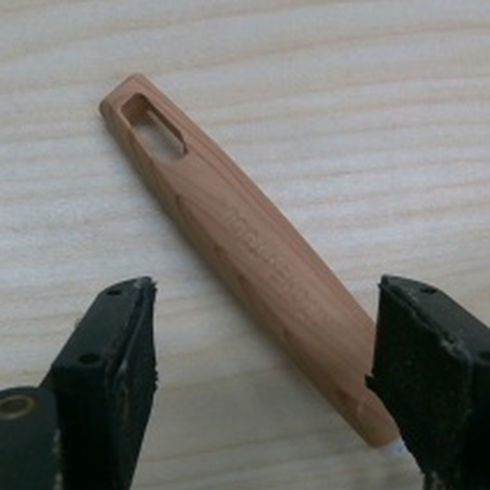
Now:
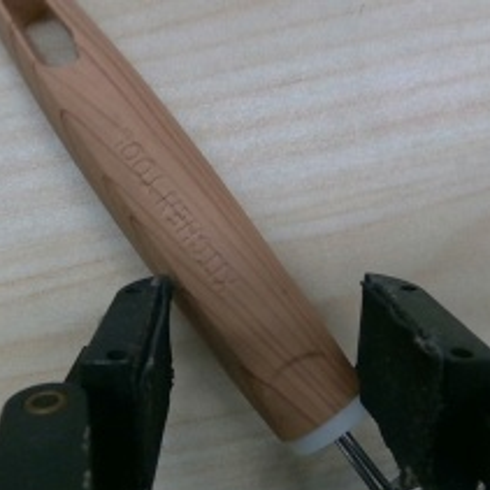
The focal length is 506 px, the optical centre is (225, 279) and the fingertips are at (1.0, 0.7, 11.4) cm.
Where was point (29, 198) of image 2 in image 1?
[127, 241]
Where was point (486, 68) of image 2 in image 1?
[480, 179]
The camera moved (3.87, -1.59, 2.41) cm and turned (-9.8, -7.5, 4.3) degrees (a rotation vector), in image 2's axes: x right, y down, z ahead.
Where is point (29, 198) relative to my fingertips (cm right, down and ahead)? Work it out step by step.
Match in image 1: (127, 241)
Lens distortion: small
Corrected for the turn = (127, 241) rotated by (9.8, 7.5, -4.3) degrees = (187, 158)
Shift in x = 187 − 29 = 158 px
Pixels from centre = 187 − 225 = -38 px
Depth = (focal length × move right − pixels from centre × move ahead) ÷ shift = (506 × 3.87 − (-38) × 2.41) ÷ 158 = (1958.22 − (-91.58)) ÷ 158 = 2049.8 ÷ 158 = 13.0 cm
Right of the camera = (x − centre x) × depth ÷ focal length = (29 − 225) × 13.0 ÷ 506 = -5.0 cm
Down from the camera = (y − centre y) × depth ÷ focal length = (198 − 279) × 13.0 ÷ 506 = -2.1 cm
Offset = (right, down, depth) − fingertips = (-5.0, -2.1, 13.0) − (1.0, 0.7, 11.4) = (-6.0, -2.8, 1.6) cm
If I closed now, would that point be between the fingertips? no
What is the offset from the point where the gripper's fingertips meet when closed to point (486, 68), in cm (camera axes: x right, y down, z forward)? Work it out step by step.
Match in image 1: (480, 179)
Lens distortion: small
Corrected for the turn = (480, 179) rotated by (9.8, 7.5, -4.3) degrees = (574, 48)
Shift in x = 574 − 486 = 88 px
Pixels from centre = 574 − 225 = 349 px
Depth = (focal length × move right − pixels from centre × move ahead) ÷ shift = (506 × 3.87 − 349 × 2.41) ÷ 88 = (1958.22 − 841.09) ÷ 88 = 1117.13 ÷ 88 = 12.7 cm
Right of the camera = (x − centre x) × depth ÷ focal length = (486 − 225) × 12.7 ÷ 506 = 6.6 cm
Down from the camera = (y − centre y) × depth ÷ focal length = (68 − 279) × 12.7 ÷ 506 = -5.3 cm
Offset = (right, down, depth) − fingertips = (6.6, -5.3, 12.7) − (1.0, 0.7, 11.4) = (5.6, -6.0, 1.3) cm
If I closed now, would that point be between the fingertips? no
